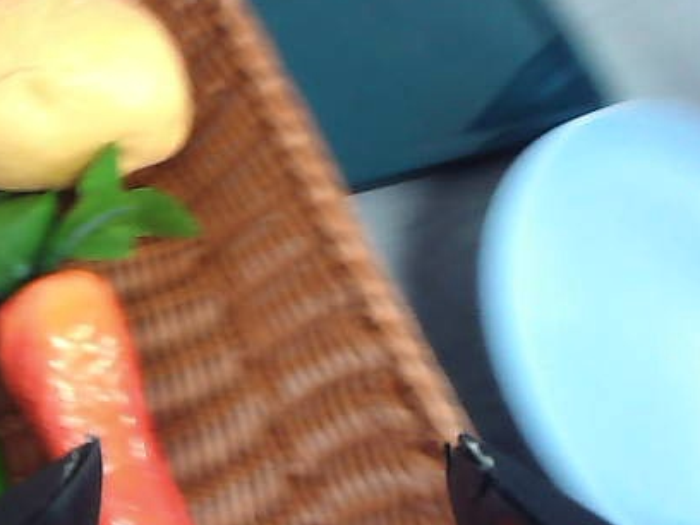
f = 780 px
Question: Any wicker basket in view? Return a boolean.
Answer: True

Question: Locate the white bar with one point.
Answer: I don't see any white bar in this image.

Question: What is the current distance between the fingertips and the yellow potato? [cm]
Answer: About 15.1 centimeters.

